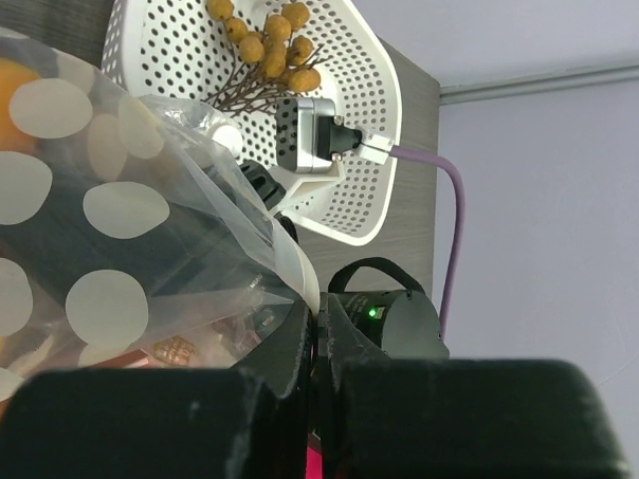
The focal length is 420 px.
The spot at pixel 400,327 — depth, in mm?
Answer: Looks like 195 mm.
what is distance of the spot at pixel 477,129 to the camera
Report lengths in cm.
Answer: It's 87.7 cm away.
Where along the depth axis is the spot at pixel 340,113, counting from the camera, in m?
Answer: Estimated at 0.564 m.
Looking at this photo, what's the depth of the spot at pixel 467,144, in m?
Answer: Estimated at 0.891 m.
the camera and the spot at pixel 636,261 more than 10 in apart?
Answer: yes
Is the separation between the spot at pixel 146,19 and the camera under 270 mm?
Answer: no
